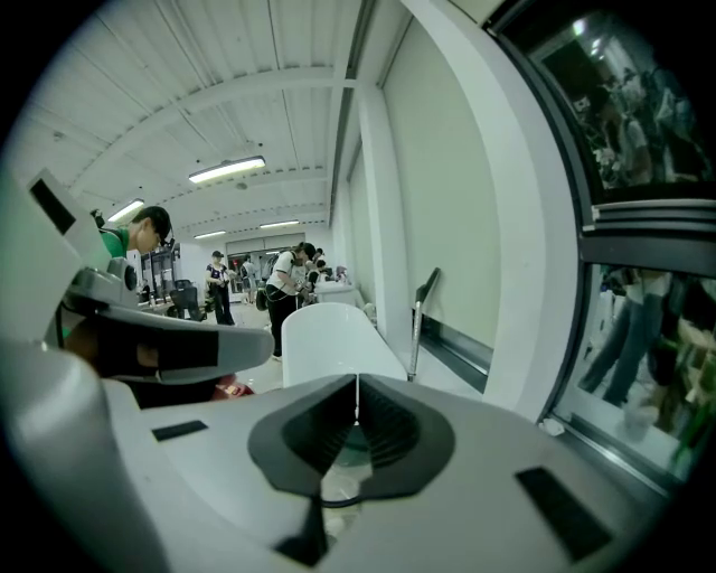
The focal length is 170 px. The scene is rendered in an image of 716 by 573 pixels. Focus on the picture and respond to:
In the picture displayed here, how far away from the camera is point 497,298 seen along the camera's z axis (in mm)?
457

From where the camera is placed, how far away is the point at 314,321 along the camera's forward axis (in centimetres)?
144.7

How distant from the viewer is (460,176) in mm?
529

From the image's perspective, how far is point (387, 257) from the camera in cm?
108.3

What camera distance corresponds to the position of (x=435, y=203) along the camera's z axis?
2.362 ft

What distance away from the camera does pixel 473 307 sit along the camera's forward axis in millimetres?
564

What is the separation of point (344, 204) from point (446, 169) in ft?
8.396

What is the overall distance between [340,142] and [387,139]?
1.482 meters

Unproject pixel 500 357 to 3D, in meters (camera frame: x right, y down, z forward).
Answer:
(0.291, 0.147, 0.273)

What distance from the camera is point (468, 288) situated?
0.590m

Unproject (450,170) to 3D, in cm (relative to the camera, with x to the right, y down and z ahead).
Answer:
(37.9, -48.4, 57.5)

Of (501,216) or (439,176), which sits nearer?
(501,216)

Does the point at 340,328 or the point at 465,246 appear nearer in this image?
the point at 465,246

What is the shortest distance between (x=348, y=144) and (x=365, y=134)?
1.077 metres

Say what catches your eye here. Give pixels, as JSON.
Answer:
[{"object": "pole", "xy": [416, 326]}]

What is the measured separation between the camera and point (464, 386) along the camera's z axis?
0.668 m

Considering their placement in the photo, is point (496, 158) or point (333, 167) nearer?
point (496, 158)

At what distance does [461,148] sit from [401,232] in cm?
63.2
